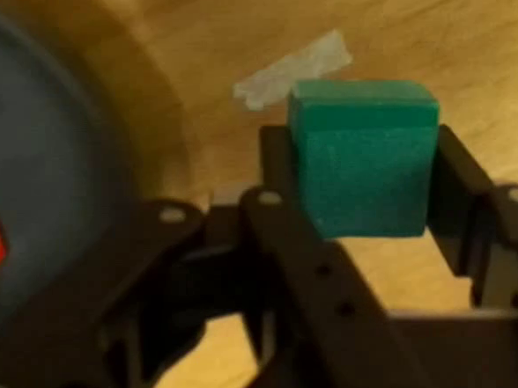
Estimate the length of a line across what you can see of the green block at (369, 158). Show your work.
Actual span: about 3.2 cm
Opposite edges: (296, 158), (434, 158)
Span in pixels = 434 - 296 = 138 px
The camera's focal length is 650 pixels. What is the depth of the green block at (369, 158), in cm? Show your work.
Depth = focal length * actual span / span in pixels = 650 * 3.2 / 138 = 15.1 cm
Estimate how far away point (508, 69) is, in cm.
21.8
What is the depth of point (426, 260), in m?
0.248
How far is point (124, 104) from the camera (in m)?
0.228
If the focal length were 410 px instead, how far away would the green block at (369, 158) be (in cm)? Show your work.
Depth = focal length * actual span / span in pixels = 410 * 3.2 / 138 = 9.5 cm
